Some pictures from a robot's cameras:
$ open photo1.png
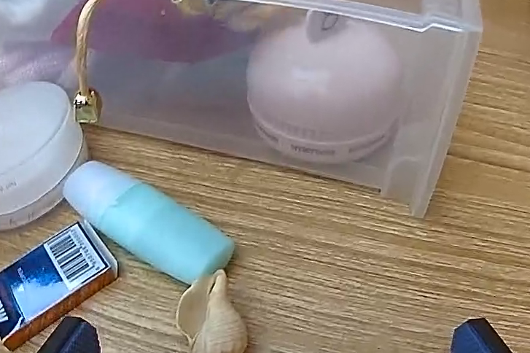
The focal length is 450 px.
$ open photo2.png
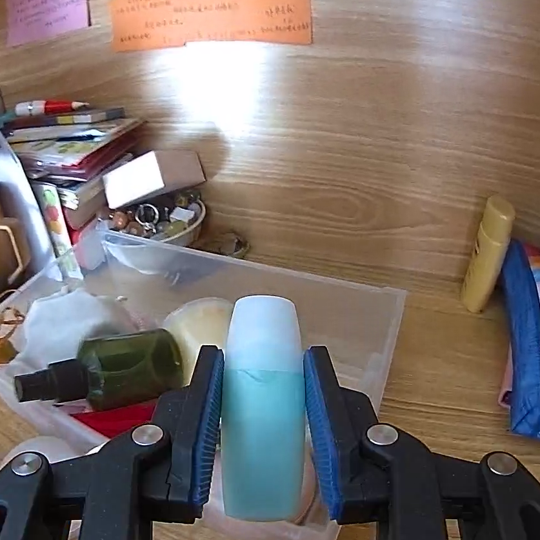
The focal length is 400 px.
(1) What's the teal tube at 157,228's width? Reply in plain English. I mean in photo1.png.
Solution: Close to 2.4 cm.
